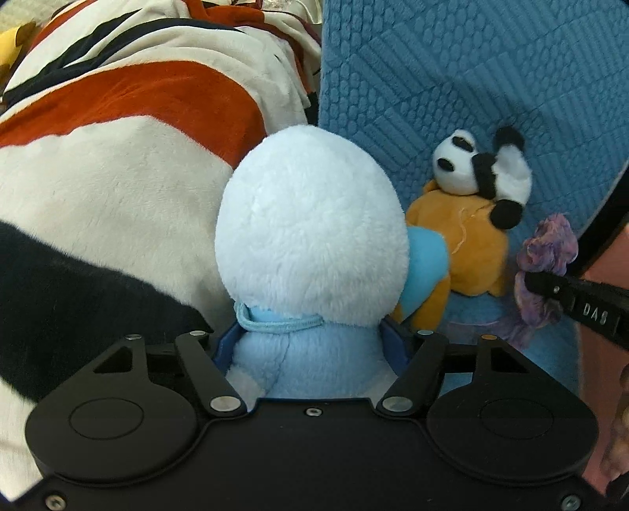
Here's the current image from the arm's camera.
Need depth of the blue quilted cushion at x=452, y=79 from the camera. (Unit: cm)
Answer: Roughly 21.4 cm from the viewpoint.
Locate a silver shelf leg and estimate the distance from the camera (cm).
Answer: I can't spot any silver shelf leg.
